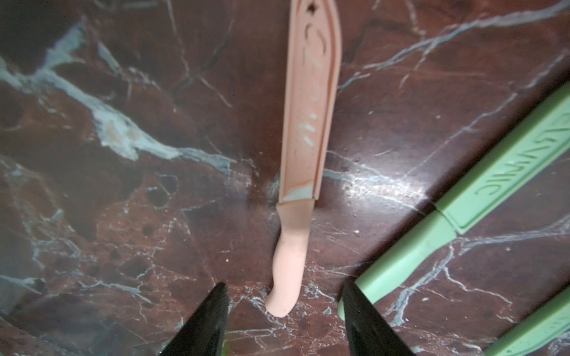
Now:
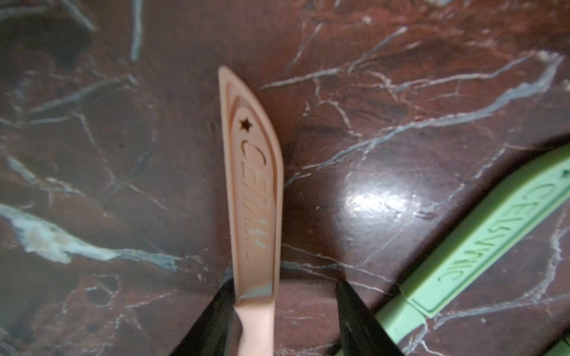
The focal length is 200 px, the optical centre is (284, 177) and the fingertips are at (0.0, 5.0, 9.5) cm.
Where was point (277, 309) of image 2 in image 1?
[315, 222]
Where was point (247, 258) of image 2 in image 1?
[294, 156]
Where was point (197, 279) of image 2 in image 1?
[248, 184]
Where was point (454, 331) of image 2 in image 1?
[477, 259]
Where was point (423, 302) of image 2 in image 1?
[457, 216]
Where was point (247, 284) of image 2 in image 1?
[291, 184]
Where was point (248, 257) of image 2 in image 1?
[296, 154]
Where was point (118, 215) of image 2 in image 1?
[186, 111]
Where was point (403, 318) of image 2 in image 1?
[436, 231]
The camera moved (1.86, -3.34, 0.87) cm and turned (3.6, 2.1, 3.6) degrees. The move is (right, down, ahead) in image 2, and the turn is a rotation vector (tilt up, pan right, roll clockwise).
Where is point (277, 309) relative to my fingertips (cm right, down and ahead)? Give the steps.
Match in image 1: (315, 222)
Lens distortion: small
Without the rotation = (315, 222) rotated by (-3.6, -2.1, -3.6) degrees = (311, 233)
Disparity in y = 233 - 309 = -76 px
Pixels from centre = 233 - 177 = 56 px
Depth = (focal length * move down - pixels from centre * move ahead) / disparity = (200 * (-3.34) - 56 * 0.87) / (-76) = (-668 - 48.72) / (-76) = -716.72 / (-76) = 9.4 cm
Right of the camera: about -0.3 cm
Down from the camera: about 5.9 cm
From the fingertips = (right, down, depth) - fingertips = (-0.3, 5.9, 9.4) - (0.0, 5.0, 9.5) = (-0.3, 0.9, -0.1) cm
Is that point where the fingertips would close? yes
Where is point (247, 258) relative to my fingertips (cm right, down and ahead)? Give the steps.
Match in image 1: (294, 156)
Lens distortion: small
Without the rotation = (294, 156) rotated by (-3.6, -2.1, -3.6) degrees = (286, 168)
Disparity in y = 168 - 258 = -90 px
Pixels from centre = 168 - 177 = -9 px
Depth = (focal length * move down - pixels from centre * move ahead) / disparity = (200 * (-3.34) - (-9) * 0.87) / (-90) = (-668 - (-7.83)) / (-90) = -660.17 / (-90) = 7.3 cm
Right of the camera: about -1.4 cm
Down from the camera: about 2.8 cm
From the fingertips = (right, down, depth) - fingertips = (-1.4, 2.8, 7.3) - (0.0, 5.0, 9.5) = (-1.4, -2.2, -2.2) cm
Is that point where the fingertips would close? no
